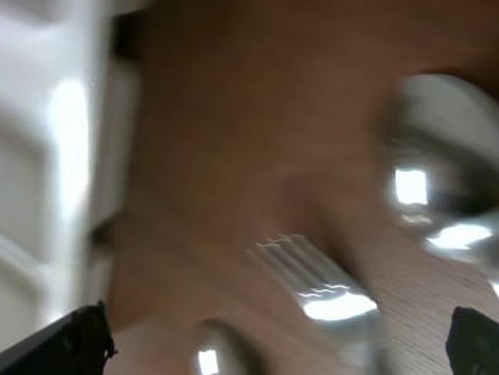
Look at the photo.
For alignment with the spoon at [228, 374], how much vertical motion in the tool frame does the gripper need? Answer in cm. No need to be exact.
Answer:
10 cm down
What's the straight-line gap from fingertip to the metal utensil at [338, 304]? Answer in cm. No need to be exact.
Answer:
8 cm
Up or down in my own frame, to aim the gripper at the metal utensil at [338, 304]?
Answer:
down
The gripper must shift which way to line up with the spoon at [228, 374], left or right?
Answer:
left
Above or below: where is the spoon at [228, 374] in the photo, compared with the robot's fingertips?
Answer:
below
